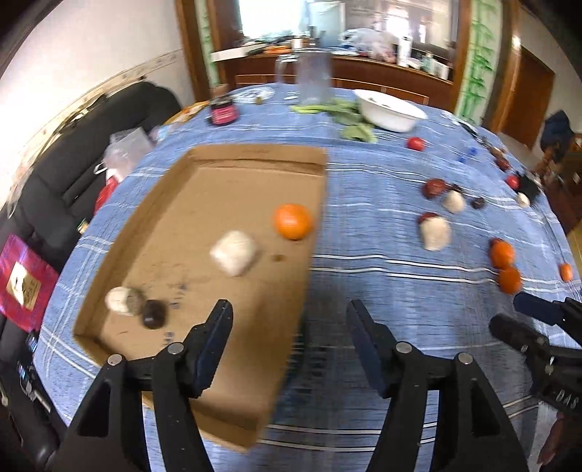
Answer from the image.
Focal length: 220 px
The cardboard tray lies at roughly 11.3in from the camera.
The orange lies at roughly 8.0in from the camera.
Between the bowl and the dark fruit, the greater distance from the camera belongs to the bowl.
A straight line from the cardboard tray at pixel (232, 153) to the dark fruit at pixel (154, 314) would be 9.0in long.
The camera sees the pale chunk at a depth of 7.2in.
